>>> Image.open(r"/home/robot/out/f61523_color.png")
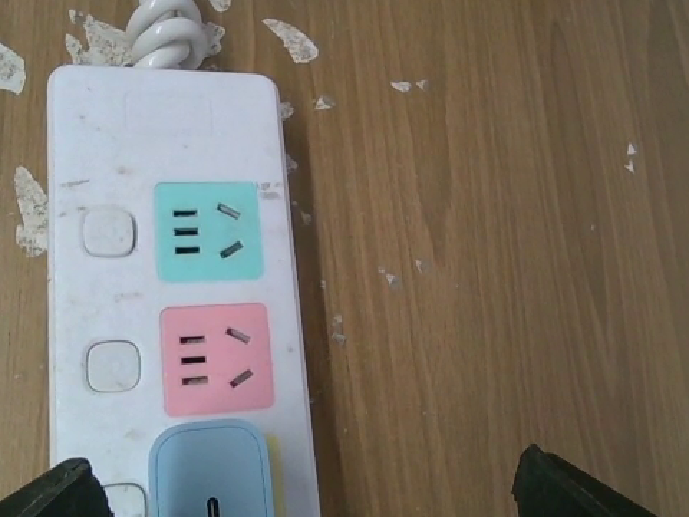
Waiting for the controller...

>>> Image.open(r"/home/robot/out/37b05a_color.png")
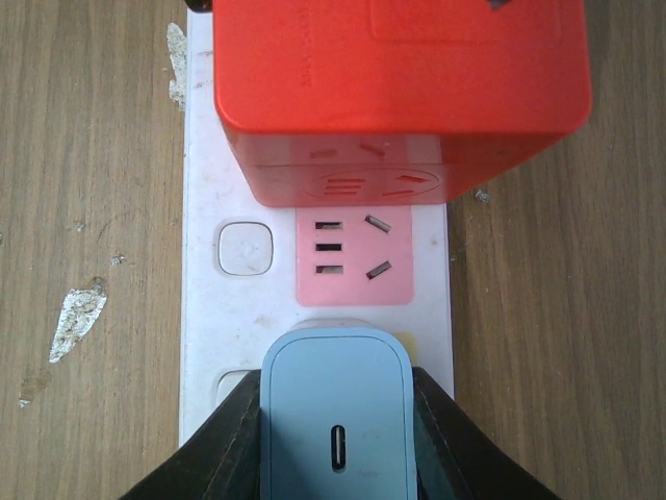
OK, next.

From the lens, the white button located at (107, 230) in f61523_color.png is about seventeen centimetres away.
